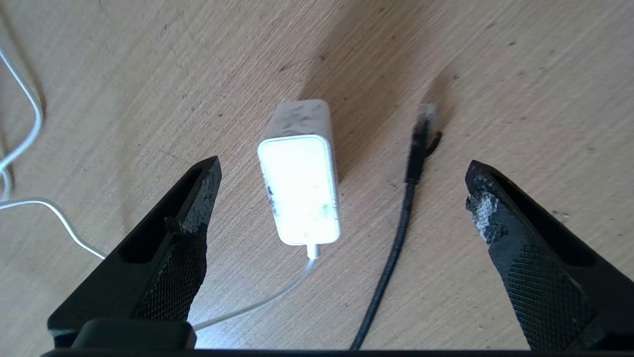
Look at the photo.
Depth-wise, of the point at (x=173, y=305) and the point at (x=453, y=300), the nearer is the point at (x=173, y=305).
Of the point at (x=620, y=284) and the point at (x=59, y=89), the one sitting further away is the point at (x=59, y=89).
The depth at the point at (x=239, y=87) is 175 mm.
The estimated depth of the point at (x=497, y=191) from the camera is 93 mm.
The distance from the camera to the point at (x=601, y=295) comes out to 62 mm.
